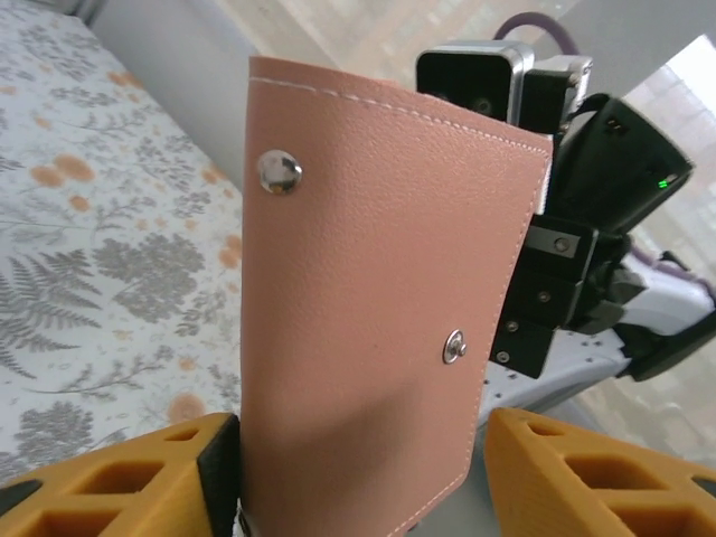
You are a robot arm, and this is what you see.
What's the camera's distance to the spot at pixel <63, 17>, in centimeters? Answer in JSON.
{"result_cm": 66.8}
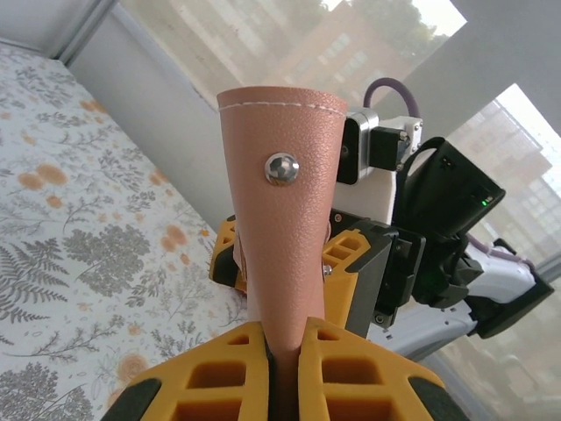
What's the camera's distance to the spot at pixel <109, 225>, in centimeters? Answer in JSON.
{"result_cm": 51.6}
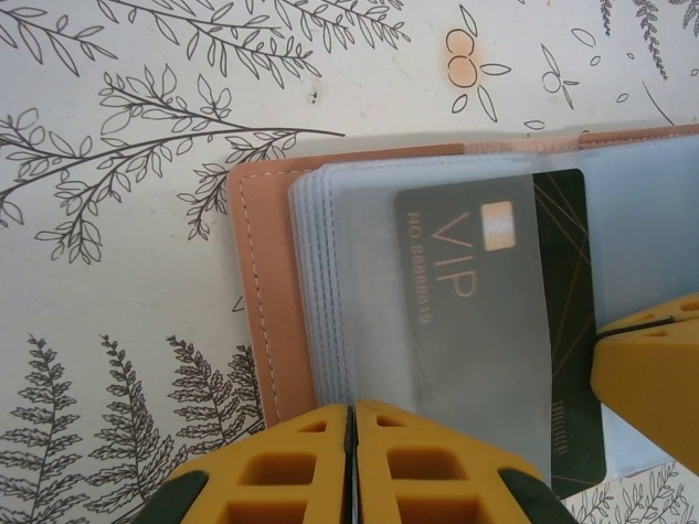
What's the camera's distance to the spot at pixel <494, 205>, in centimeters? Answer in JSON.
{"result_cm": 10.3}
